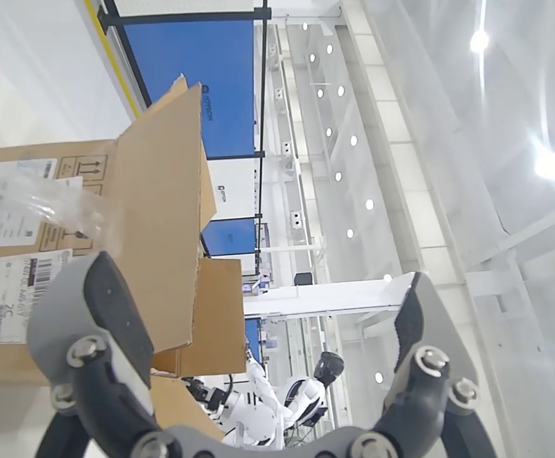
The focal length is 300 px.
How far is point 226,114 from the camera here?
287.5cm

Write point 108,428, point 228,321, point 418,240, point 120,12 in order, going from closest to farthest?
point 108,428, point 228,321, point 120,12, point 418,240

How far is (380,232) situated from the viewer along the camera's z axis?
230.07 inches

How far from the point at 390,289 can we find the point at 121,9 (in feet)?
17.018

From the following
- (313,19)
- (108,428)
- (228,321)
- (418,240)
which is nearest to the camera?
(108,428)

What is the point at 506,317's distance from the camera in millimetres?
4145

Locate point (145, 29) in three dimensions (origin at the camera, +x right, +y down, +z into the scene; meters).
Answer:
(-0.955, -1.435, 2.150)

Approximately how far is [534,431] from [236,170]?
17.372 ft

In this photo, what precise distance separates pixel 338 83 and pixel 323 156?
1.675m

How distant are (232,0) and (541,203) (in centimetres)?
404.8

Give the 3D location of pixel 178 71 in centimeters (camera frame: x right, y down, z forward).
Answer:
(-80.9, -128.2, 245.1)

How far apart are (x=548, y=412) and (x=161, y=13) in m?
5.996

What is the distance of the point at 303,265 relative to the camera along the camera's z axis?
6.779 m

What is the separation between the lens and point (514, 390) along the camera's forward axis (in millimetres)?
3926

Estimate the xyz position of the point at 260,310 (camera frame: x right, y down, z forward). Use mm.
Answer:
(-331, 1611, 5703)

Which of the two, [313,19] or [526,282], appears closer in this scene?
[526,282]

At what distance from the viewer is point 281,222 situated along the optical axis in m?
6.826

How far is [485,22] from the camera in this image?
4056mm

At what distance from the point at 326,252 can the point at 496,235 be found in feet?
11.161

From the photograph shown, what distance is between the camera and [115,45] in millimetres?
2211

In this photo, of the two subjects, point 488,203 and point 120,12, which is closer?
point 120,12

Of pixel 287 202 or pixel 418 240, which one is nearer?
pixel 418 240

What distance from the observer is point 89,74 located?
5.912 feet
